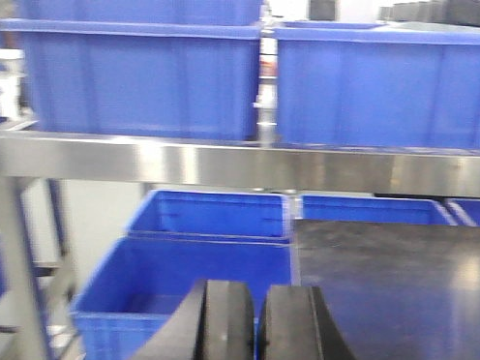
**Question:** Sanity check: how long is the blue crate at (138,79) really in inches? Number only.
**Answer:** 12.9

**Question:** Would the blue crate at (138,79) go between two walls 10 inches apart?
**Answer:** Yes

